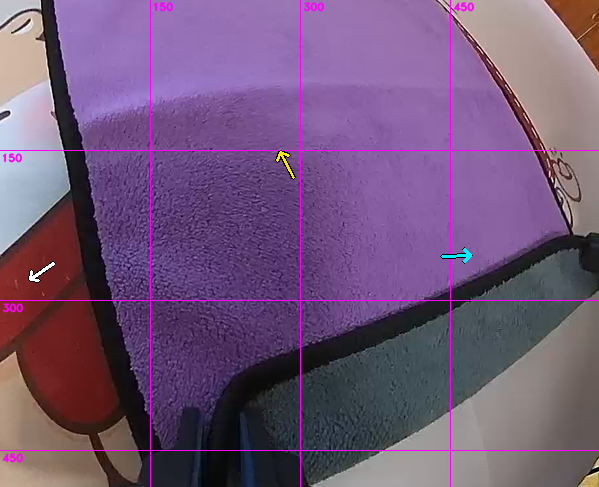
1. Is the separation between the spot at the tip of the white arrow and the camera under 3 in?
no
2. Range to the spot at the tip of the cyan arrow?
Roughly 7.3 in from the viewpoint.
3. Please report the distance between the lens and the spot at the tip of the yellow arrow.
The spot at the tip of the yellow arrow sits about 6.5 in away.
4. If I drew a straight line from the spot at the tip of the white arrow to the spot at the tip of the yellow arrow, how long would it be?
Just about 4.3 in.
